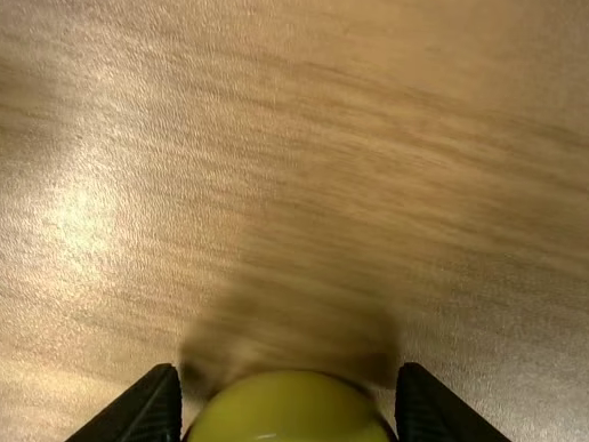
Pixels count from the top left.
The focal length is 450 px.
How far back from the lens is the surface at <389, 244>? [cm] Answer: 9.1 cm
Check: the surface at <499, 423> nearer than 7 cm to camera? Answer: No
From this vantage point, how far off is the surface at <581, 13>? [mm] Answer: 79 mm
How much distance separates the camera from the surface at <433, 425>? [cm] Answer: 7.1 cm
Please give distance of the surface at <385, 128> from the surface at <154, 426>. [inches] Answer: 2.7 in
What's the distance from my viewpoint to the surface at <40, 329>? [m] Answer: 0.097 m
